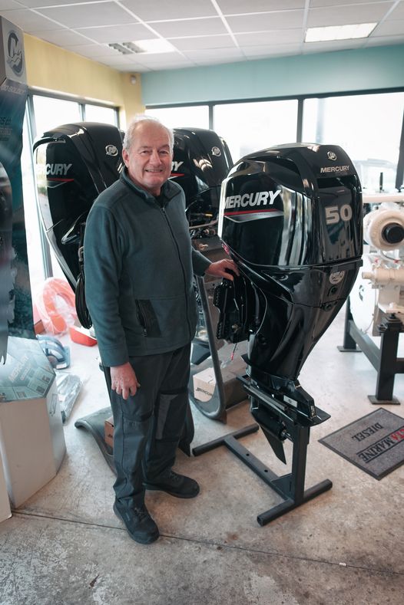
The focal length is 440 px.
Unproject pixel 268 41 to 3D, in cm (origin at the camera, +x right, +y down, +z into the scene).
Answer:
(74, -290, 491)

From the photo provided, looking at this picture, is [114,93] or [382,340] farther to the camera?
[114,93]

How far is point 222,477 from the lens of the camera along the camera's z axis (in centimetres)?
204

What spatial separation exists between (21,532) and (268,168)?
5.43ft

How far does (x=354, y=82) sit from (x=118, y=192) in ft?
17.5

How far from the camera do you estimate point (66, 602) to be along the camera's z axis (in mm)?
1454

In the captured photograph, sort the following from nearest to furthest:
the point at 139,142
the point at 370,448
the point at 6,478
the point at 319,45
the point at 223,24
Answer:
the point at 139,142
the point at 6,478
the point at 370,448
the point at 223,24
the point at 319,45

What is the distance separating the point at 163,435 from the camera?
1.87 metres

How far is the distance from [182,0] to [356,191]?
2995mm

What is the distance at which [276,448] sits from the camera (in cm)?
178

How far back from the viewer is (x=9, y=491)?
72.8 inches

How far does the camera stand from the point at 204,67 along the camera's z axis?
6.08 meters

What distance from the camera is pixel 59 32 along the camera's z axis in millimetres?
4195

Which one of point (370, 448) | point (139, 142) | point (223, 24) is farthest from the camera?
point (223, 24)

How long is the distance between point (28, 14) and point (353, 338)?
12.1 ft

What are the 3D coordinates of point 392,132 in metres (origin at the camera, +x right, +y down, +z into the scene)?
(2.56, -2.30, 5.95)

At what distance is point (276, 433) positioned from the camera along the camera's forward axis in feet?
5.67

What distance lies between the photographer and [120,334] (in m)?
1.48

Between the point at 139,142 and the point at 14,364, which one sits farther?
the point at 14,364

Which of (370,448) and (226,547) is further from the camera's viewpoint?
(370,448)

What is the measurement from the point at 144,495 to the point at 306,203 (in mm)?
1266

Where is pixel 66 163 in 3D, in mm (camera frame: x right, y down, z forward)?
(-586, -601, 1910)

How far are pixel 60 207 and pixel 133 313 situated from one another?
744 mm
